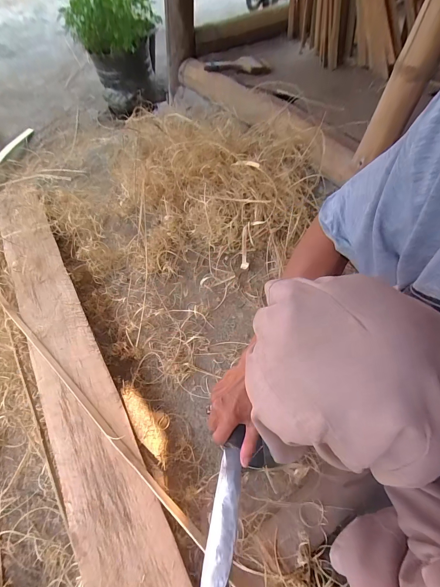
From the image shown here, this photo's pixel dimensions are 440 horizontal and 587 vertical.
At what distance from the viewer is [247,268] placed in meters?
0.79

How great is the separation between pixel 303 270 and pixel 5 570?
0.67 metres

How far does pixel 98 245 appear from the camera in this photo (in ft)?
2.48

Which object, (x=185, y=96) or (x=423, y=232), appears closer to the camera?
(x=423, y=232)

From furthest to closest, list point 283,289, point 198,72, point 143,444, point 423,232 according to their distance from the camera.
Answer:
1. point 198,72
2. point 143,444
3. point 423,232
4. point 283,289

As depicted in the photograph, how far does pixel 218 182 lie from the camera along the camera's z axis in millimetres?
815

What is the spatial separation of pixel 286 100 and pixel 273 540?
3.697 feet

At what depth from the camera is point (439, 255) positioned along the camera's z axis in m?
0.24

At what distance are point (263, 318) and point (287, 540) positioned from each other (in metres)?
0.40

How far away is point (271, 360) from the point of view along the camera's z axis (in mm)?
171

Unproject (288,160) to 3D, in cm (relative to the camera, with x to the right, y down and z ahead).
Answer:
(17.4, -33.6, 82.0)

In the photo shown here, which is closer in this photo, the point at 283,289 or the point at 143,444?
the point at 283,289

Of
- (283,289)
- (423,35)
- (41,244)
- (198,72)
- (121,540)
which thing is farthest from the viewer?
(198,72)

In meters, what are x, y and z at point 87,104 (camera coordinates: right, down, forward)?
(-0.581, -0.797, 1.302)

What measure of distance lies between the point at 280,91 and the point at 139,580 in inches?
47.24

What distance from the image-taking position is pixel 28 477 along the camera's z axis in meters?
0.45

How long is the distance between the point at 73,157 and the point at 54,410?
37.33 inches

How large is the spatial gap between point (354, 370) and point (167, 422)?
1.563 feet

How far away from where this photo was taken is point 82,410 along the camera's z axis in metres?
0.45

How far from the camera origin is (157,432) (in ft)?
1.71

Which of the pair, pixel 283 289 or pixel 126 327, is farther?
pixel 126 327

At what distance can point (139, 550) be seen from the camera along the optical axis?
1.089ft

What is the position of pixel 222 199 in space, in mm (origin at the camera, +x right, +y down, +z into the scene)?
(2, -244, 818)
